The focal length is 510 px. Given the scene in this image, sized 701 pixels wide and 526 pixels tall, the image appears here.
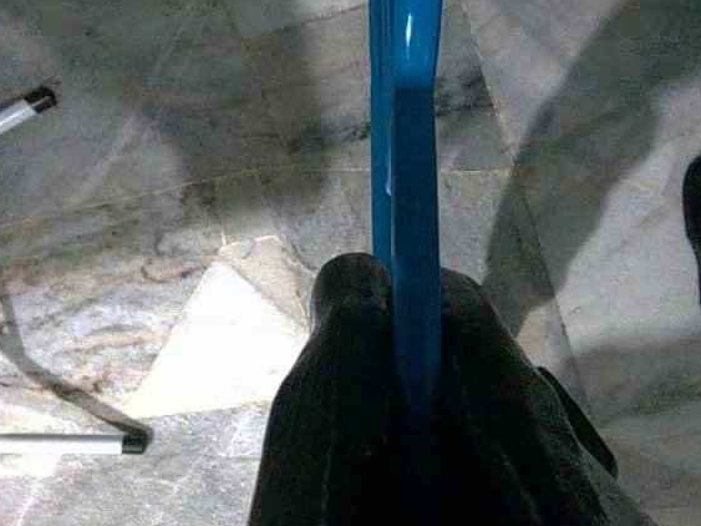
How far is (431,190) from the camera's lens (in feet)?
0.25

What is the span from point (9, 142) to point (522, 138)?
2.277 feet

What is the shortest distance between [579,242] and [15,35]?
31.35 inches

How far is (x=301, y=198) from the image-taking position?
0.65 meters

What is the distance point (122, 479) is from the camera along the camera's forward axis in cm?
74.2

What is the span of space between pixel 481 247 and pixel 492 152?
0.380ft

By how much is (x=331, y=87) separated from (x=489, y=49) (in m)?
0.20

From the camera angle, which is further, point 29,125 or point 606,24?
point 29,125

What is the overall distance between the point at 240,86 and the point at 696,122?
55.2cm

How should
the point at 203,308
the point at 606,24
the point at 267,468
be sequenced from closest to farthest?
the point at 267,468 < the point at 606,24 < the point at 203,308

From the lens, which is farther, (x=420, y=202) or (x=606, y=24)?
(x=606, y=24)

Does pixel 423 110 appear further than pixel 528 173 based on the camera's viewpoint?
No

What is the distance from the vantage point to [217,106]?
658mm

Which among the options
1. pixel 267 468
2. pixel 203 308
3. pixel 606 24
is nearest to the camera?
pixel 267 468

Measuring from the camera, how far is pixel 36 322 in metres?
0.74

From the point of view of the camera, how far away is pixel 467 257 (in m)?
0.62

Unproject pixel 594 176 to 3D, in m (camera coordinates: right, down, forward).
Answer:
(0.292, -0.103, 0.592)

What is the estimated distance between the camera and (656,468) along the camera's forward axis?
0.62 meters

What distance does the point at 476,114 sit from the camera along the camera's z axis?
1.987 feet

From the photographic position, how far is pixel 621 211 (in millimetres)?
592

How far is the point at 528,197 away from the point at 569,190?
0.160 feet

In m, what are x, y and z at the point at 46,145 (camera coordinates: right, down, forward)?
(-0.420, -0.163, 0.706)

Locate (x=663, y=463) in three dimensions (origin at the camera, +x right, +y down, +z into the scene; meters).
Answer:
(0.389, 0.249, 0.617)
